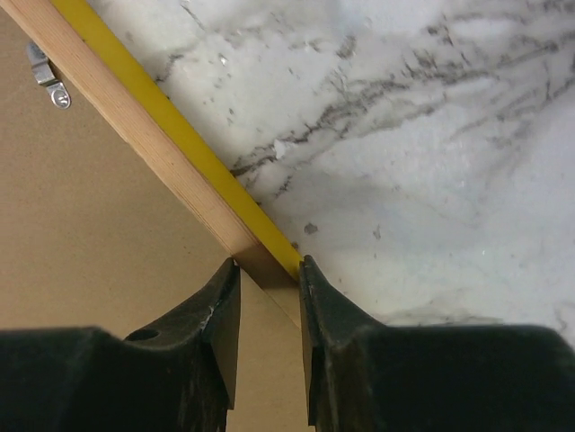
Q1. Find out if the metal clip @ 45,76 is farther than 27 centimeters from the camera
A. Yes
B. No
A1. B. No

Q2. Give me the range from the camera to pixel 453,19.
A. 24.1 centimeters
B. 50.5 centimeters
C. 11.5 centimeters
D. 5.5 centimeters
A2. C. 11.5 centimeters

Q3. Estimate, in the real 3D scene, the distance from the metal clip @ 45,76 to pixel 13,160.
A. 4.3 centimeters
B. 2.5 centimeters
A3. A. 4.3 centimeters

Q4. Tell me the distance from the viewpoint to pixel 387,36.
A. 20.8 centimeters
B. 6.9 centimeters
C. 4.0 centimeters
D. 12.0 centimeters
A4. D. 12.0 centimeters

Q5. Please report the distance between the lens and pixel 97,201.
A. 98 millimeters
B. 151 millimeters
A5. B. 151 millimeters

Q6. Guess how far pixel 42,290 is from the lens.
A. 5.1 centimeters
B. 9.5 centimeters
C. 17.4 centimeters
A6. C. 17.4 centimeters

